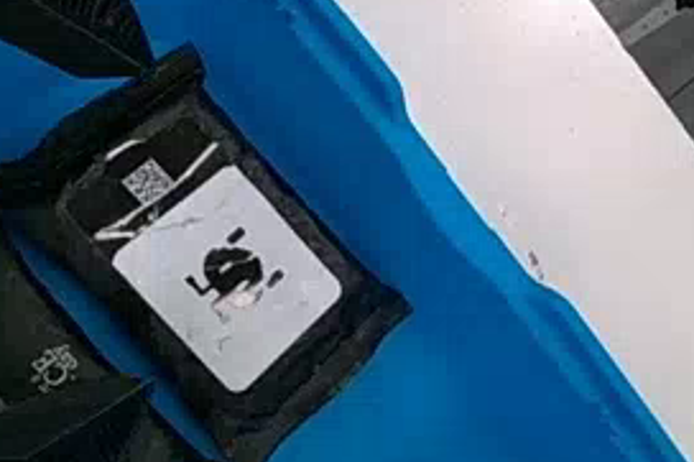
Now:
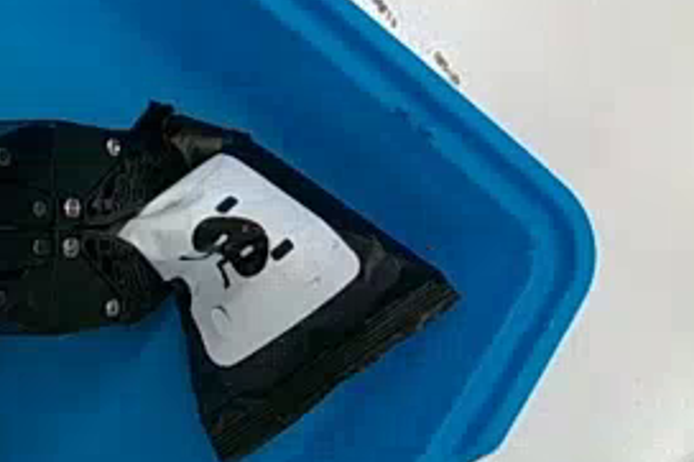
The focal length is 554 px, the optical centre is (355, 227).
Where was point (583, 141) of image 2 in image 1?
[670, 404]
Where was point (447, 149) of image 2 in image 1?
[626, 449]
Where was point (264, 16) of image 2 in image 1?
[502, 307]
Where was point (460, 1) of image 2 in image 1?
[593, 265]
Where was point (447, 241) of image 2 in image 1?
out of view
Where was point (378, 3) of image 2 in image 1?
[531, 255]
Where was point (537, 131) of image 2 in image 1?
[636, 389]
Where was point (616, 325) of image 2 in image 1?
out of view
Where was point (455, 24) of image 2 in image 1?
[586, 284]
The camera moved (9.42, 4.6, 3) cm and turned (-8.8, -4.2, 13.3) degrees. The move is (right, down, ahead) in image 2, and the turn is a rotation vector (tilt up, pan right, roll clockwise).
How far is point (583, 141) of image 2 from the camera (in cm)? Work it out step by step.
Same point in image 1: (670, 404)
Lens distortion: small
With the camera's turn undone = (670, 404) rotated by (8.8, 4.2, -13.3) degrees = (740, 238)
Parallax in x = 740 - 583 = 157 px
Pixels from centre = 740 - 355 = 385 px
Depth = (focal length × move right - pixels from centre × move ahead) / parallax = (554 × 9.42 - 385 × 3) / 157 = (5218.68 - 1155) / 157 = 4063.68 / 157 = 25.9 cm
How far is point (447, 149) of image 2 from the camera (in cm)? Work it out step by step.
Same point in image 1: (626, 449)
Lens distortion: small
With the camera's turn undone = (626, 449) rotated by (8.8, 4.2, -13.3) degrees = (701, 291)
Parallax in x = 701 - 447 = 254 px
Pixels from centre = 701 - 355 = 346 px
Depth = (focal length × move right - pixels from centre × move ahead) / parallax = (554 × 9.42 - 346 × 3) / 254 = (5218.68 - 1038) / 254 = 4180.68 / 254 = 16.5 cm
